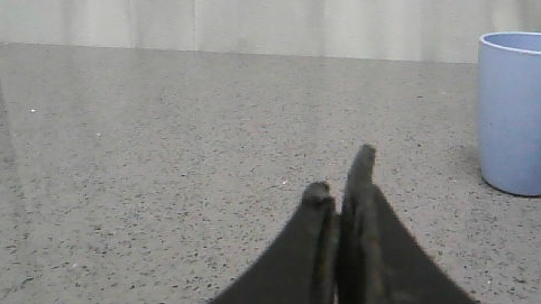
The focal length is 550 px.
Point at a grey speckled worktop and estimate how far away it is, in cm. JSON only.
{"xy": [158, 191], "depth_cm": 37.7}
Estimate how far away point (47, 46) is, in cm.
79.6
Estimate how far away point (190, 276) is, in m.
0.287
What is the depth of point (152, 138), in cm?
47.0
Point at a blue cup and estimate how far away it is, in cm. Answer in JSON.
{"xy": [538, 114], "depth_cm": 36.2}
